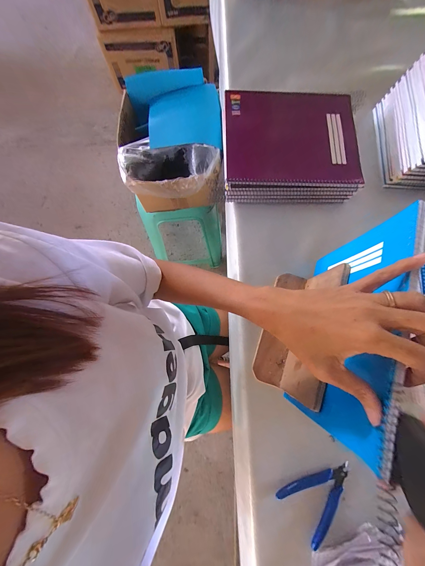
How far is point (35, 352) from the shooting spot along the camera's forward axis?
15.0 cm

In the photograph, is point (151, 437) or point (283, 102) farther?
point (283, 102)

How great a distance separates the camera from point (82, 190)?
1267 millimetres

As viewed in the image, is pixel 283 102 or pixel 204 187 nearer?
pixel 283 102

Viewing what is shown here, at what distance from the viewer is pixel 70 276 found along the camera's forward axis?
0.605 ft

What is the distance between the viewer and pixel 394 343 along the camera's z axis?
0.17m

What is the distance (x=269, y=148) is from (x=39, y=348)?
0.56 metres

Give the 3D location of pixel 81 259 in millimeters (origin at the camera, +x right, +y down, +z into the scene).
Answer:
(-125, -22, 205)

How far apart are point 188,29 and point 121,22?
27.6 centimetres

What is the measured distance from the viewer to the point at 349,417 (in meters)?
0.22

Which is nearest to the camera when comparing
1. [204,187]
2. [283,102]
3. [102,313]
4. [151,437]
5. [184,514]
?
[102,313]

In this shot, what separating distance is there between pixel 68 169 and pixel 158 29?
871 mm

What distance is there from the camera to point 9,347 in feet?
0.46

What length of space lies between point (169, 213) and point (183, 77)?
343 millimetres

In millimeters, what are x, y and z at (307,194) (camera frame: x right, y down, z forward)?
(181, -168, 408)

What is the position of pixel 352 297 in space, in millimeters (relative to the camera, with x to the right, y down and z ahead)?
(129, 14, 199)

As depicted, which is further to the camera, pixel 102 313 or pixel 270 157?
pixel 270 157

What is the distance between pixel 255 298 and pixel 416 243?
16.1cm

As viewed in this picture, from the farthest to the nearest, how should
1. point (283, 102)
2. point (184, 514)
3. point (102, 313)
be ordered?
1. point (184, 514)
2. point (283, 102)
3. point (102, 313)

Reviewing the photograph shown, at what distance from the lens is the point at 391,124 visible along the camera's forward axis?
0.43m

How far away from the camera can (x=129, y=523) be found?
192mm

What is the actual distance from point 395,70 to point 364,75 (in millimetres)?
69

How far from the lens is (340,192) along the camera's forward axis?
401 millimetres
